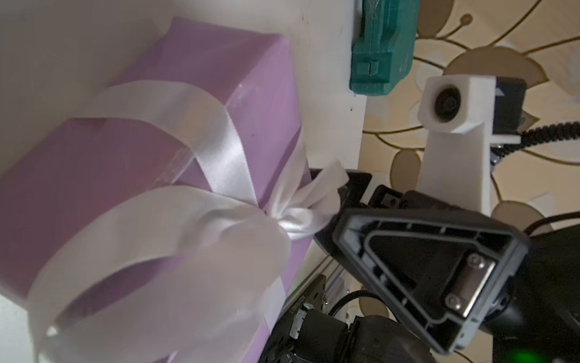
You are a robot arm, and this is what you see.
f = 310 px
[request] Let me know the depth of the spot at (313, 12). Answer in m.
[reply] 0.327 m
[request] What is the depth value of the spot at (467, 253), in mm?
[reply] 181 mm
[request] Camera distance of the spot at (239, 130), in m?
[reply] 0.124 m
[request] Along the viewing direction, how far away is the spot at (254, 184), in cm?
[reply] 13.7 cm
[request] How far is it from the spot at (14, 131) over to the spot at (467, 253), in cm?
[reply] 22.1 cm
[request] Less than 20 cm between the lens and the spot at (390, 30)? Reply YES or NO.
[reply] NO
